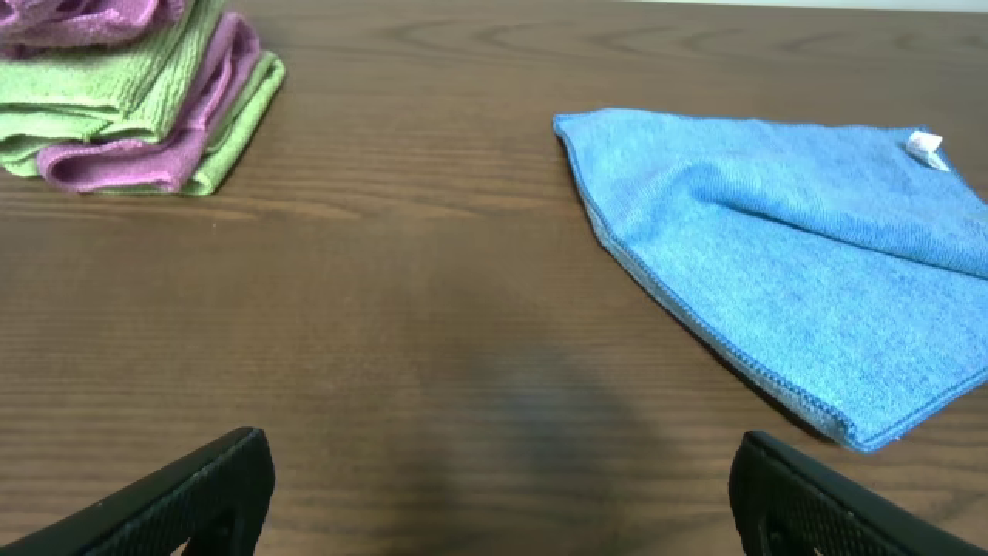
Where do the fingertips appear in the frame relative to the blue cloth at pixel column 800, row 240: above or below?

below

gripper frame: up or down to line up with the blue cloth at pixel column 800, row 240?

down

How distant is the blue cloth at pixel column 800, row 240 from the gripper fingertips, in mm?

286 mm

